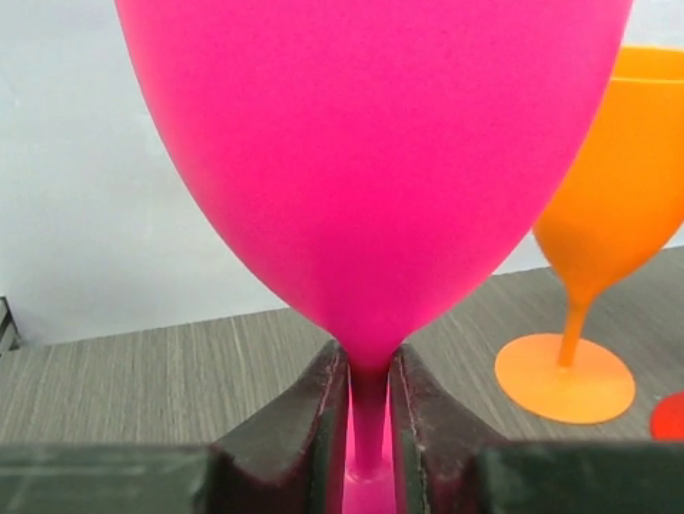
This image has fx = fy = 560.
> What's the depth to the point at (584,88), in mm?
Looks like 72 mm.
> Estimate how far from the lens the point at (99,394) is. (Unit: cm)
About 30.6 cm from the camera.
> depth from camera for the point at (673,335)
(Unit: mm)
It's roughly 328 mm from the lens.
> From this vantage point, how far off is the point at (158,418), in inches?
Estimated at 11.3 in.
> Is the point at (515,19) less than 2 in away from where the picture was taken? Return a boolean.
false
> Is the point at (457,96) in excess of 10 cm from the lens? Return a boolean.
false
